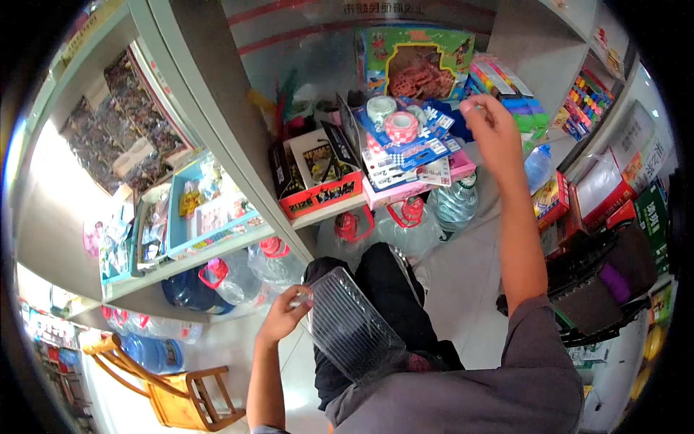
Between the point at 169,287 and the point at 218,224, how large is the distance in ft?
1.827

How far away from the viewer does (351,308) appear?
0.518 meters

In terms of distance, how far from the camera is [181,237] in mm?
398

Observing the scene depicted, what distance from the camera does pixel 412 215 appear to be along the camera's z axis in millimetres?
725

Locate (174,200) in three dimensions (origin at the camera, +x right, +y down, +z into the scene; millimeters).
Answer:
(-406, -56, 408)

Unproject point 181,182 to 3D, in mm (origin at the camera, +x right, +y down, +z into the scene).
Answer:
(-414, -104, 439)

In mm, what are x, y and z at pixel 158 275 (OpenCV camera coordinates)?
(-430, 117, 361)

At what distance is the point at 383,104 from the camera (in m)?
0.323

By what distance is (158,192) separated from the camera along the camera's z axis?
1.339 ft

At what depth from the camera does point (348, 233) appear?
72.9 cm

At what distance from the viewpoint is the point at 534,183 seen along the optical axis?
0.901 metres

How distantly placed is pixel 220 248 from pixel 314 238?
462mm

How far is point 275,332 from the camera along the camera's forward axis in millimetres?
368

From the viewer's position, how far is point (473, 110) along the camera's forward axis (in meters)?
0.231

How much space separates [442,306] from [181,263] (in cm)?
112.2

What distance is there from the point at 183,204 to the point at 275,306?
325 millimetres
